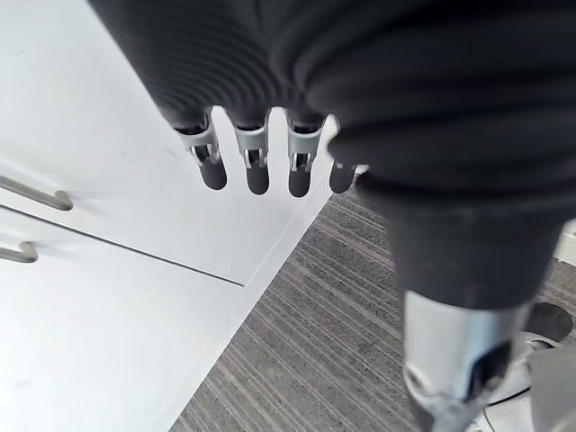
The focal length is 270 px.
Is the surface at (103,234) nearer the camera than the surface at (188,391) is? yes
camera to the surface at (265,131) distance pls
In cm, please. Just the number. 15.5
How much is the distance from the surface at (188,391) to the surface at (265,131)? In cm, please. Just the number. 69.5
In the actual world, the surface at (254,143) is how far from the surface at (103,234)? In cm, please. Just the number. 24.0
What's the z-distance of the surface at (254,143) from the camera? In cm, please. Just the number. 17.5
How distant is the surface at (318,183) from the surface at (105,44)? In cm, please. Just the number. 45.8
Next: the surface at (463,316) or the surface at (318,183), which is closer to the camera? surface at (463,316)
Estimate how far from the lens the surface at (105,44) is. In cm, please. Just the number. 21.2
